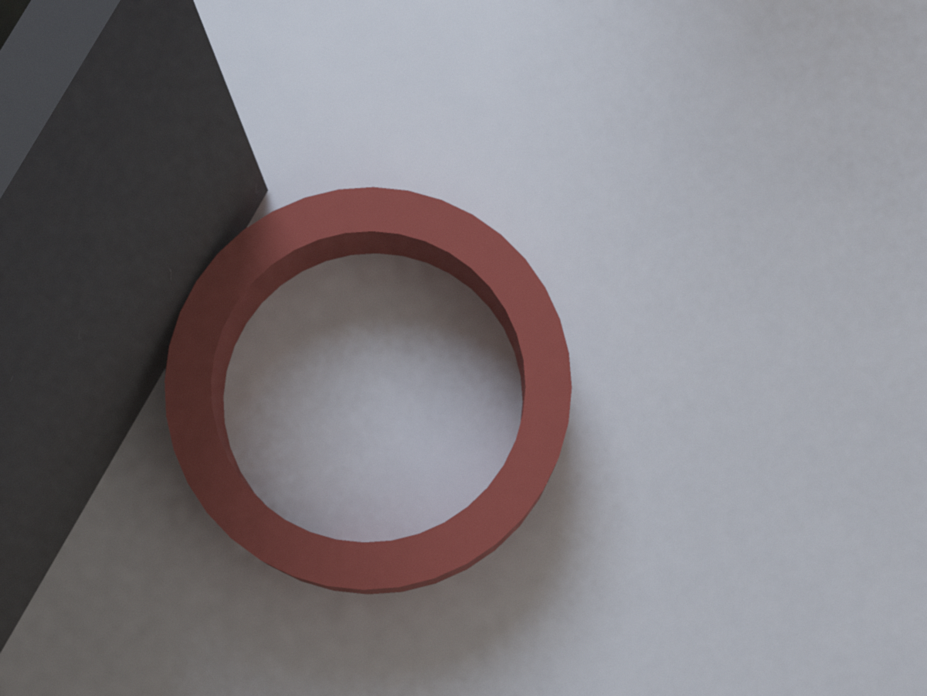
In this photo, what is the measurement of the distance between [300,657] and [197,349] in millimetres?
81

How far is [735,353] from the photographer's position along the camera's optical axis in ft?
1.551

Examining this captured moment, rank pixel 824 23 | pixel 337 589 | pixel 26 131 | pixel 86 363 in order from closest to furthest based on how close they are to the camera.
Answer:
1. pixel 26 131
2. pixel 86 363
3. pixel 337 589
4. pixel 824 23

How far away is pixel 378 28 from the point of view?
0.488 metres

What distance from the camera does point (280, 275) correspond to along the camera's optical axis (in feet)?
1.530

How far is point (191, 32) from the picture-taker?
355 millimetres

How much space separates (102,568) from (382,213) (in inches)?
4.45

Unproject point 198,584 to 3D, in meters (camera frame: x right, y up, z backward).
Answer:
(-0.066, -0.059, -0.462)

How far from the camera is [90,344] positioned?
15.64 inches

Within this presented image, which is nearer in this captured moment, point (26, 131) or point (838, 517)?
point (26, 131)

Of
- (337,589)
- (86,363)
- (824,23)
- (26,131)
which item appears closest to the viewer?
(26,131)

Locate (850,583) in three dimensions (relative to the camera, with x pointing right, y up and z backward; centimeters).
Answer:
(9.7, -5.9, -46.2)

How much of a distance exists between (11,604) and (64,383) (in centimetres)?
7.9

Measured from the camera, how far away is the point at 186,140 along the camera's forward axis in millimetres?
388

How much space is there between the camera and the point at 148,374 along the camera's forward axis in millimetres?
459

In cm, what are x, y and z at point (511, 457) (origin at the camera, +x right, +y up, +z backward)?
(1.2, -2.6, -44.4)

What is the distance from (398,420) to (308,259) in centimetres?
4.7

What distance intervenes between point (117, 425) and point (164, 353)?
0.022m

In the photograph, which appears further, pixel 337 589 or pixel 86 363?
pixel 337 589

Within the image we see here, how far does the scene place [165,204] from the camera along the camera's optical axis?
39.7cm

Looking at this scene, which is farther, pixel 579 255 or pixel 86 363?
pixel 579 255

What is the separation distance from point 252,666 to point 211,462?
5.4cm

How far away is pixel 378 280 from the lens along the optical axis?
47.6 centimetres
